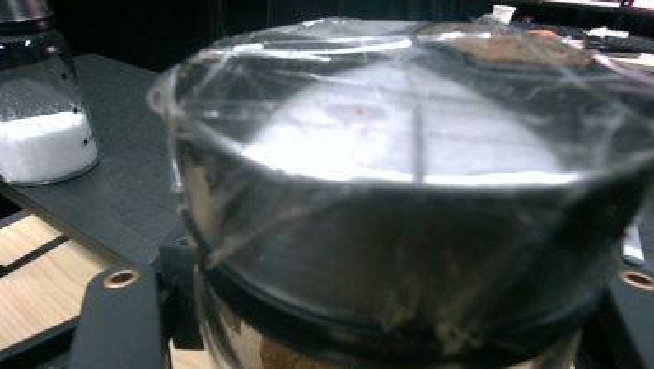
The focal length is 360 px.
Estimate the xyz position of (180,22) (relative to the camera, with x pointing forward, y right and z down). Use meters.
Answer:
(1.419, -0.589, -0.652)

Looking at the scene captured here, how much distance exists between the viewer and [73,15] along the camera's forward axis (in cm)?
105.0

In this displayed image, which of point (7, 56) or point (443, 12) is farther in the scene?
point (443, 12)

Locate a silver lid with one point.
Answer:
(412, 107)

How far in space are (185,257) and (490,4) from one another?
1.822 metres

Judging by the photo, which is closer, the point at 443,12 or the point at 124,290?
the point at 124,290

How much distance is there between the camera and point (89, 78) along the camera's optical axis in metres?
0.418

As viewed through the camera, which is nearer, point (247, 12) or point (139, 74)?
point (139, 74)

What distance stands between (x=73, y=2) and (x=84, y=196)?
114.4cm

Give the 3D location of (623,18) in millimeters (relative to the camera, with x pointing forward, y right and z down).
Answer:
(1409, 1169, -654)

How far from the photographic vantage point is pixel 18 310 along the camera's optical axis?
0.389 meters

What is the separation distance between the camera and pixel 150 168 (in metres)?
0.265

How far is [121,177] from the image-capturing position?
25.4 cm

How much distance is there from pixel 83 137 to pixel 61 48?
0.210ft

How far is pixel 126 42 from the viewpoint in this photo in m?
1.232

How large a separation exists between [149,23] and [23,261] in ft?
3.696

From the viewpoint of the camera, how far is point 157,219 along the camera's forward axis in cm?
21.9

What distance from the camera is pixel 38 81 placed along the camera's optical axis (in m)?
0.238
